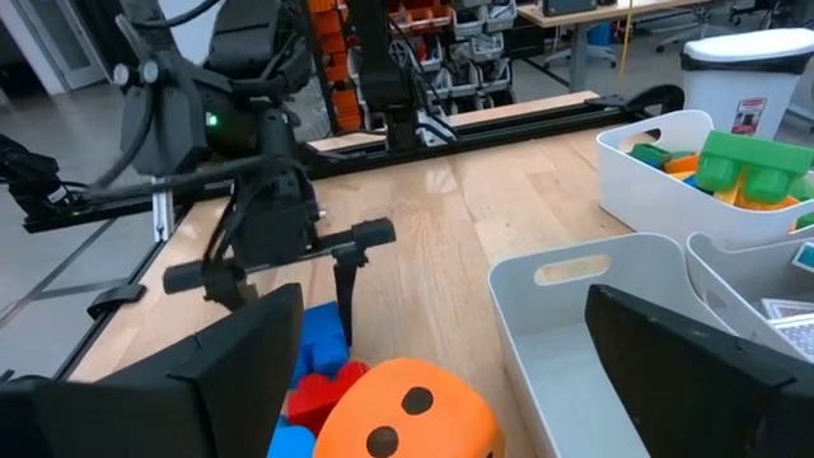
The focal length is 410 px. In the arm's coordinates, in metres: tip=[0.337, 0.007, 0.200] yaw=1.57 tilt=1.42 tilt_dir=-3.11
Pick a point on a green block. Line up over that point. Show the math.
Green block: pixel (772, 163)
Going straight down, the gripper lands: below the picture
Offset right in the picture ≈ 0.248 m
Offset up in the picture ≈ 0.200 m
Picture right, in the arm's axes = (cos(yaw), sin(yaw)) = (cos(1.57), sin(1.57)) = (0.001, 1.000)
Picture up, in the arm's axes = (-sin(yaw), cos(yaw)) = (-1.000, 0.001)
Move = offset right × picture right + offset up × picture up = 0.248 × (0.001, 1.000) + 0.200 × (-1.000, 0.001) = (-0.200, 0.248) m
New position = tip + move = (0.337, 0.007) + (-0.200, 0.248) = (0.137, 0.255) m
Distance to move = √((-0.200)² + 0.248²) = 0.319 m
Lined up before the move (within 0.02 m)? 0.319 ≥ 0.02, so no
